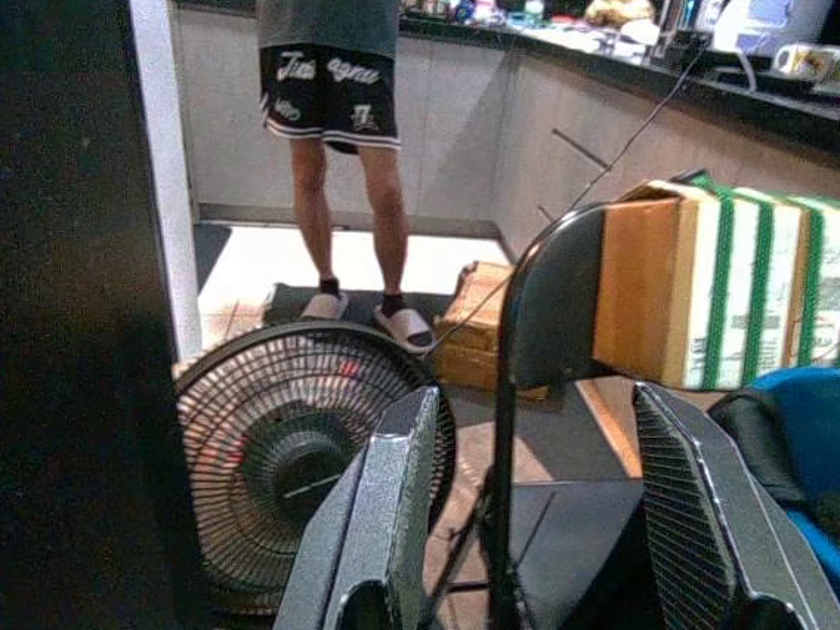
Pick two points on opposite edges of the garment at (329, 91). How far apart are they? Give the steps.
Real size ≈ 20.0 cm
Endpoints: (329, 48), (329, 144)
Apparent size = 144 - 48 = 96 px
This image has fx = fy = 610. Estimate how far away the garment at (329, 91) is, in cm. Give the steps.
Distance from the camera = focal length * real size / apparent size = 610 * 20.0 / 96 = 127.1 cm
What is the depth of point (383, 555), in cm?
7.3
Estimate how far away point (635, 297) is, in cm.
53.0
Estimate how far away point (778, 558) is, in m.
0.07
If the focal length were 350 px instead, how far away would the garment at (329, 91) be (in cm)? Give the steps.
Distance from the camera = focal length * real size / apparent size = 350 * 20.0 / 96 = 72.9 cm
